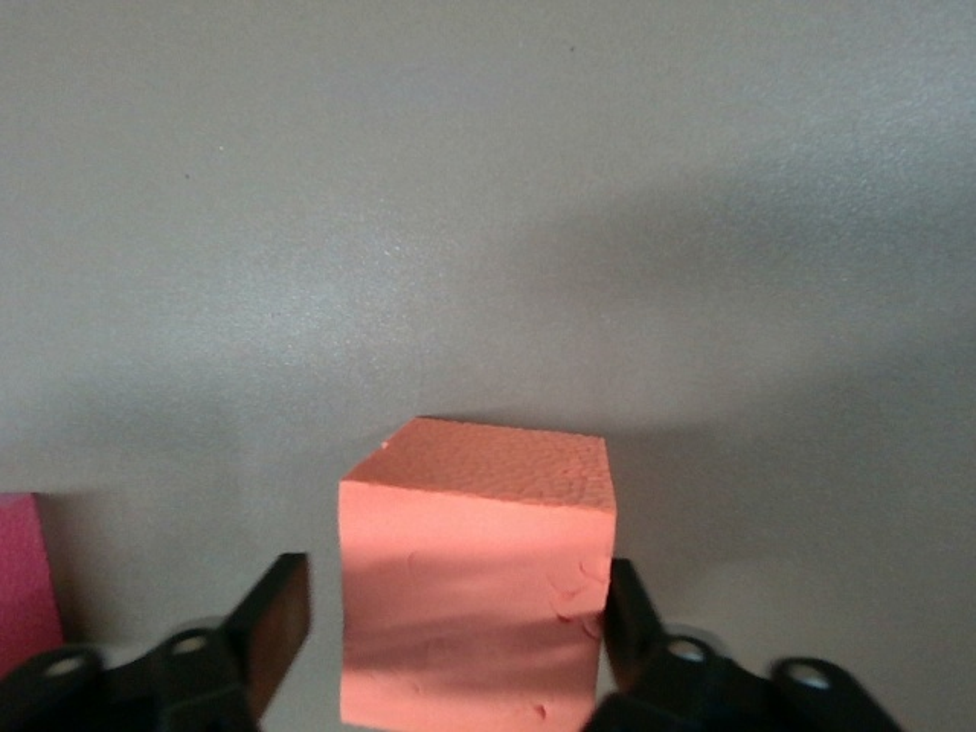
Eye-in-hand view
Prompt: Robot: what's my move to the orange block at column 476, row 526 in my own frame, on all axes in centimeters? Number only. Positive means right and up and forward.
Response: (+0.7, +3.3, -3.6)

